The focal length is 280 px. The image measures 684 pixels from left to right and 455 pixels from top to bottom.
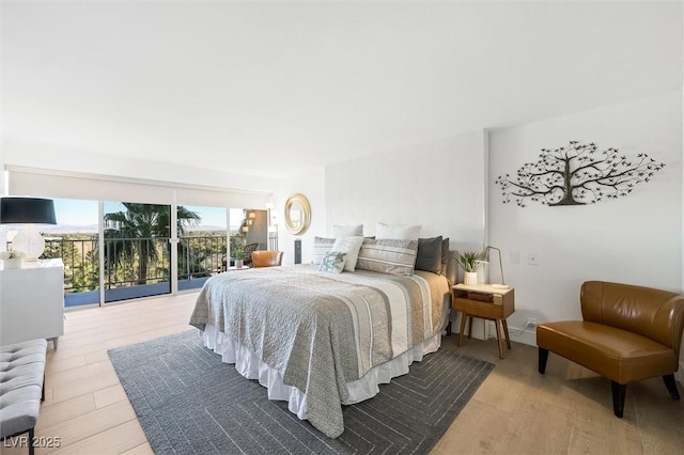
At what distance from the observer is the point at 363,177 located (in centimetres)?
424

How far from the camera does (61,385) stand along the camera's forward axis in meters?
2.15

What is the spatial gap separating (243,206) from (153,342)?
332 centimetres

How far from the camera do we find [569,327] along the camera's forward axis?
221 cm

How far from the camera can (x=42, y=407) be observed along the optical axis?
1882 mm

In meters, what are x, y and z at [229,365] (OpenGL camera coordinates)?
(-1.00, -1.22, -2.48)

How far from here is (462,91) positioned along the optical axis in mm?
2266

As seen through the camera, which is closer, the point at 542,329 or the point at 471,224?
the point at 542,329

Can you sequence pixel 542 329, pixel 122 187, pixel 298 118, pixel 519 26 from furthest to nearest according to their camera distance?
pixel 122 187 → pixel 298 118 → pixel 542 329 → pixel 519 26

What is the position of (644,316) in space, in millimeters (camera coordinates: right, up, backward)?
(2252, -663, -2084)

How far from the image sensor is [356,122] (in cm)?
292

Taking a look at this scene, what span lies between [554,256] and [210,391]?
3.31 m

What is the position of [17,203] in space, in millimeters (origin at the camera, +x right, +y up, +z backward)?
(-3222, 239, -2785)

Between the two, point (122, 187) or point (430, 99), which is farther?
point (122, 187)

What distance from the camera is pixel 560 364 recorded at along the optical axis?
2.47 metres

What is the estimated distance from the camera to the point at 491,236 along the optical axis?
3164 millimetres

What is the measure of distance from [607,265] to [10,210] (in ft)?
18.6

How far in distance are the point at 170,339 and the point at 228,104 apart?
2.52 meters

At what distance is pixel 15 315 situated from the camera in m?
2.63

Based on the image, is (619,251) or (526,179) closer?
(619,251)

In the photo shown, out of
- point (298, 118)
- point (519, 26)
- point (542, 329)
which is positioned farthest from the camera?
point (298, 118)

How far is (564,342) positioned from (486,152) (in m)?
2.00

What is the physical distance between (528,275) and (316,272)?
2.22 meters
